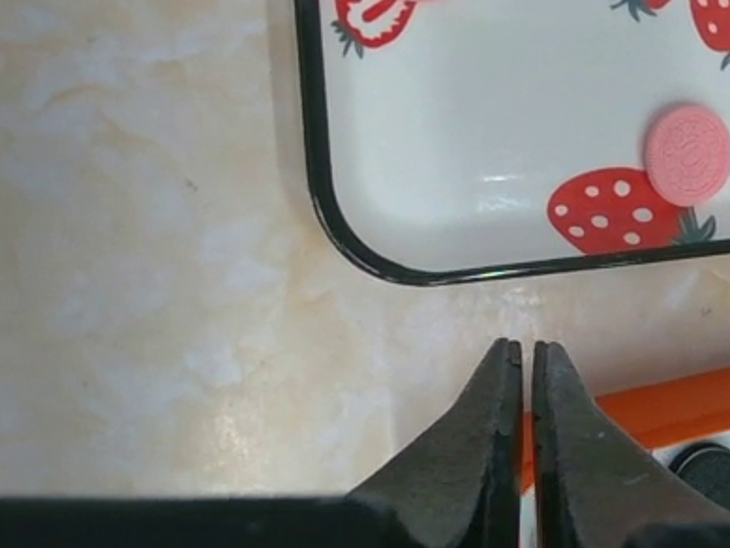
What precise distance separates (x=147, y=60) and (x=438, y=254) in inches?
4.95

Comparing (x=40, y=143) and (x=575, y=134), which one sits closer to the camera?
(x=40, y=143)

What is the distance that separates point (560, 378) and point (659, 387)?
0.262 meters

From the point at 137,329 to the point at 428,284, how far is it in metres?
0.105

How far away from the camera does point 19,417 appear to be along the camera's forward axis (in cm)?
30.7

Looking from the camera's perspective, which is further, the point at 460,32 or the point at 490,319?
the point at 490,319

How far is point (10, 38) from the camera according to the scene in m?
0.290

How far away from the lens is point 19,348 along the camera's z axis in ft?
0.997

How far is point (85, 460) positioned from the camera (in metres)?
0.313

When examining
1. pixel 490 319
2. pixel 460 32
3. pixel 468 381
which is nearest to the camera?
pixel 468 381

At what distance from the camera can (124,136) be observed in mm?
301

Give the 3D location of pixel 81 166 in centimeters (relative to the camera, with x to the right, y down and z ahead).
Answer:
(-9.4, -3.7, 30.0)

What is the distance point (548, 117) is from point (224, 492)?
0.641 feet

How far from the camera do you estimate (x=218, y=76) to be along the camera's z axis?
30.4cm

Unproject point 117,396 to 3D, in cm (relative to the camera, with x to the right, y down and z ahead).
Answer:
(-8.6, 4.4, 31.2)

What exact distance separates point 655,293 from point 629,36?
11.5cm

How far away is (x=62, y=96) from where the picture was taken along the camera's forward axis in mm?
296

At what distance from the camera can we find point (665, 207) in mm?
345

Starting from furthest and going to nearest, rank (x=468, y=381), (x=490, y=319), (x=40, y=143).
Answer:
1. (x=490, y=319)
2. (x=40, y=143)
3. (x=468, y=381)

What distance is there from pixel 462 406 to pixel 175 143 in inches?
8.57

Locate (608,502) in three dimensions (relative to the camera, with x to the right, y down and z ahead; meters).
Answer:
(0.024, 0.022, 0.077)

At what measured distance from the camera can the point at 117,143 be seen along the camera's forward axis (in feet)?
0.987

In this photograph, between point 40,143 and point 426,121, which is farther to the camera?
point 426,121
